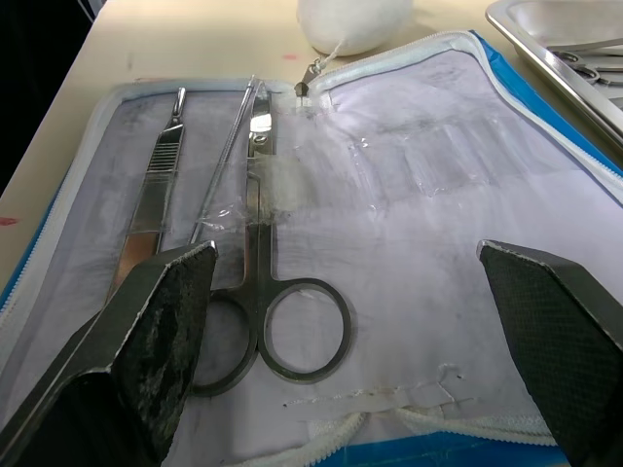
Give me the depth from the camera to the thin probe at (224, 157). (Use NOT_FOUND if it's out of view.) Close to 139 millimeters.
